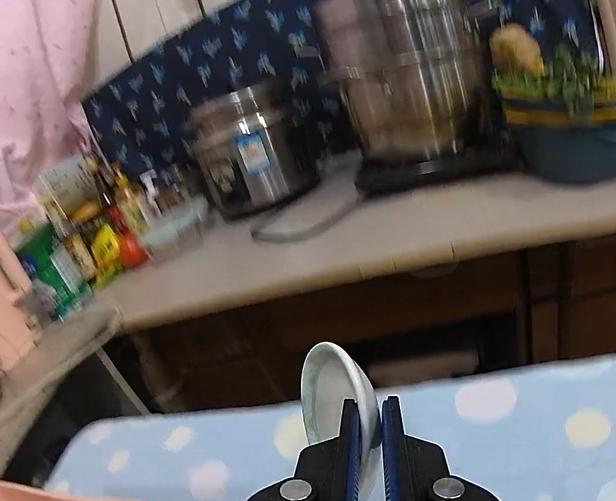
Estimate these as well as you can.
- Work out whether the spot at column 570, row 84 or the spot at column 465, row 276 is the more distant one.
[A] the spot at column 465, row 276 [B] the spot at column 570, row 84
- [A] the spot at column 465, row 276
- Can you tell how far the spot at column 232, row 364 is from the camera?
[A] 3.434 m [B] 1.612 m [C] 0.756 m
- [C] 0.756 m
- Is the spot at column 611, row 397 nearer to the camera than the spot at column 246, row 51, or the other way round?
[A] the spot at column 611, row 397 [B] the spot at column 246, row 51
- [A] the spot at column 611, row 397
- what is distance of the spot at column 325, row 259 to the camera
[A] 1.506 m [B] 0.887 m [C] 0.522 m [D] 0.308 m
- [C] 0.522 m
- How far away from the viewer does the spot at column 71, row 182 sit?
[A] 1.857 m [B] 3.329 m [C] 1.036 m
- [C] 1.036 m
- Can you estimate how far the spot at column 611, row 397 is from the spot at column 570, row 84?
[A] 0.396 m [B] 0.196 m
- [A] 0.396 m
- From the spot at column 465, row 276, how far is the spot at column 71, row 182?
[A] 0.768 m [B] 1.098 m
- [B] 1.098 m
